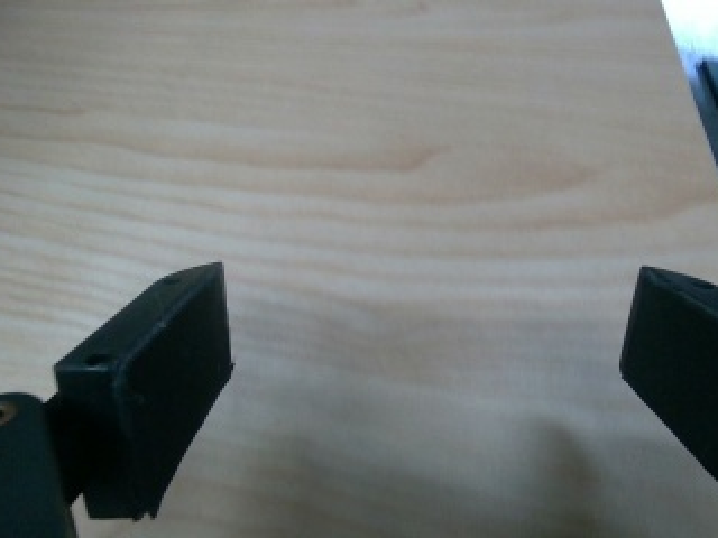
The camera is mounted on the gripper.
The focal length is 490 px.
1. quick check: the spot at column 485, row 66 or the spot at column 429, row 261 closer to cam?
spot at column 429, row 261
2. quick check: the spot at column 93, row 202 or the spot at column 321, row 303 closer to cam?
spot at column 321, row 303
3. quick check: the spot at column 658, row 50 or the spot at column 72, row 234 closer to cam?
spot at column 72, row 234
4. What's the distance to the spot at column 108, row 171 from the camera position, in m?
0.166
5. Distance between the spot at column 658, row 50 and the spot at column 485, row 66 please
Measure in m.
0.073
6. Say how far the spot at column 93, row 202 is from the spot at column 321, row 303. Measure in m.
0.085
